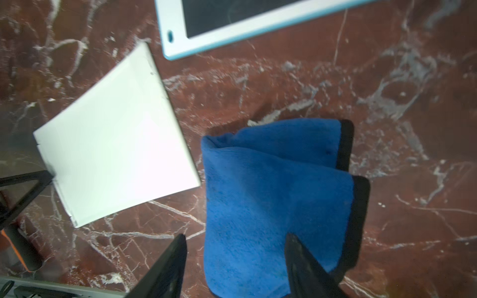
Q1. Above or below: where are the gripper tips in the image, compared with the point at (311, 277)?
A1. above

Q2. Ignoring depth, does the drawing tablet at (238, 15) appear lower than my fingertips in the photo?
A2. no

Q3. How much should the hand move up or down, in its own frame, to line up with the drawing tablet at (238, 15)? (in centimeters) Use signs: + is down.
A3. -11.8

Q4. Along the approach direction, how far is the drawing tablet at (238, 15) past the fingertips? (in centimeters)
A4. 11.4

